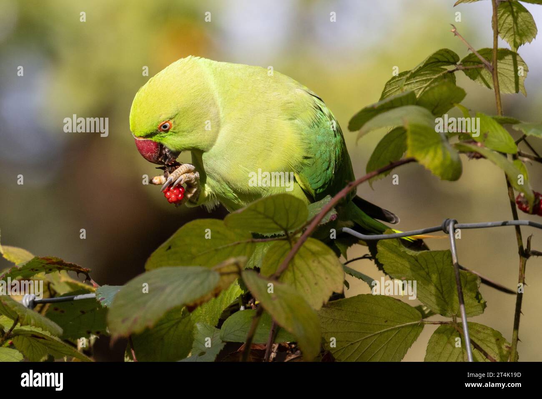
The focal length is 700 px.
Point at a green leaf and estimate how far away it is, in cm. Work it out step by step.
Location: (157, 297)
Edge pixels: (107, 319), (214, 271)
Span in the image = √((214 − 107)² + (319 − 271)²) = 117 px
True span ≈ 5.6 cm
Depth = focal length × true span / span in the image = 700 × 5.6 / 117 = 33.5 cm
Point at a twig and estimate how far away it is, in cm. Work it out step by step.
Location: (330, 207)
Edge pixels: (272, 277), (413, 158)
Span in the image = √((413 − 272)² + (277 − 158)²) = 185 px
True span ≈ 9.3 cm
Depth = focal length × true span / span in the image = 700 × 9.3 / 185 = 35.2 cm
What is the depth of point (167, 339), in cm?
41.7
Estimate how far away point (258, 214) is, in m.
0.363
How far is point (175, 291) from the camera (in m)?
0.333
